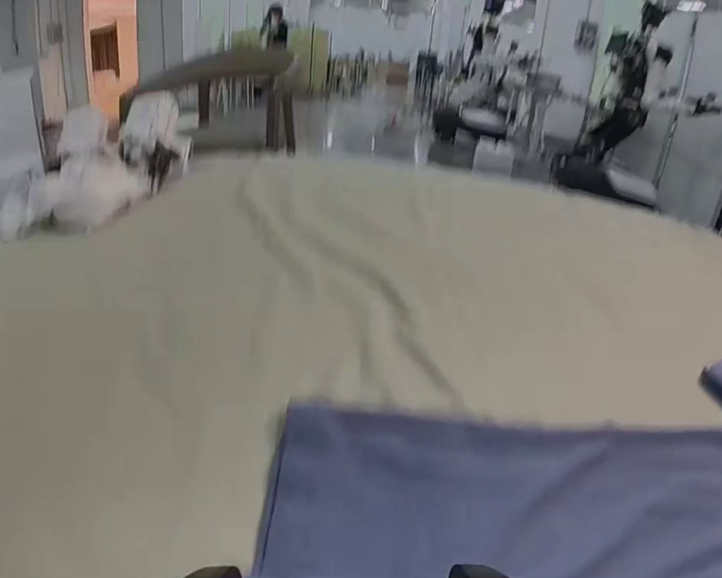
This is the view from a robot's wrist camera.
* **Distance (the surface at x=7, y=133, the surface at x=214, y=416):** 251.7 cm.
* **the surface at x=7, y=133 depth estimate:** 175.1 cm.
* **deeper object, the surface at x=503, y=541 vs the surface at x=603, y=371:** The surface at x=603, y=371.
* **measured distance the surface at x=603, y=371 to the surface at x=253, y=329:** 33.9 cm.
* **deeper of the surface at x=253, y=329 and the surface at x=214, y=416:** The surface at x=253, y=329.
* **measured depth of the surface at x=120, y=341:** 35.9 cm.
* **depth reading for the surface at x=471, y=98:** 395.1 cm.
